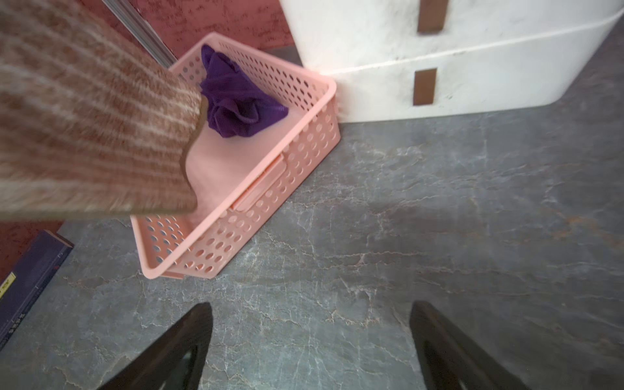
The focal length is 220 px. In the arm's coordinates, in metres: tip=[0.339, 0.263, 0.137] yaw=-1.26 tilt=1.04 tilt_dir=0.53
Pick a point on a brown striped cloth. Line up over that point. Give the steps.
Brown striped cloth: at (102, 121)
Where the gripper would land: (358, 325)
Offset right in the picture ~ -0.156 m
Offset up in the picture ~ 0.125 m
Picture right, in the arm's axes = (cos(yaw), sin(yaw)) = (cos(-1.26), sin(-1.26)) = (0.306, -0.952)
Picture up, in the arm's axes = (-sin(yaw), cos(yaw)) = (0.952, 0.306)
Move = offset right * picture right + offset up * picture up = -0.156 * (0.306, -0.952) + 0.125 * (0.952, 0.306) = (0.071, 0.187) m
Goal = tip + move = (0.339, 0.263) + (0.071, 0.187) = (0.410, 0.450) m
Distance to move = sqrt(0.071**2 + 0.187**2) = 0.200 m
Lined up before the move (within 0.02 m)? 0.200 >= 0.02, so no
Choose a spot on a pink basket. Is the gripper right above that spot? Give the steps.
Pink basket: at (200, 249)
Where the gripper would land: (358, 325)
Offset right in the picture ~ -0.147 m
Offset up in the picture ~ 0.062 m
Picture right, in the arm's axes = (cos(yaw), sin(yaw)) = (cos(-1.26), sin(-1.26)) = (0.306, -0.952)
Picture up, in the arm's axes = (-sin(yaw), cos(yaw)) = (0.952, 0.306)
Move = offset right * picture right + offset up * picture up = -0.147 * (0.306, -0.952) + 0.062 * (0.952, 0.306) = (0.014, 0.159) m
Goal = tip + move = (0.339, 0.263) + (0.014, 0.159) = (0.353, 0.422) m
Distance to move = sqrt(0.014**2 + 0.159**2) = 0.160 m
Lined up (within 0.02 m)? 0.160 >= 0.02, so no
